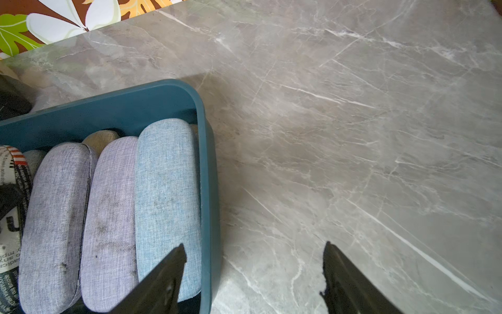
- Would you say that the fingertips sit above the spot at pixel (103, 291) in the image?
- Yes.
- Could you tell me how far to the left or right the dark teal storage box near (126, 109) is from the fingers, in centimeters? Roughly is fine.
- 16 cm to the left, approximately.
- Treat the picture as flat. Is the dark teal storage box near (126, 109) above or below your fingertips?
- In the picture, the dark teal storage box near (126, 109) is above the fingertips.
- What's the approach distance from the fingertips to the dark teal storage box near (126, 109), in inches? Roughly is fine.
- Roughly 6 in.
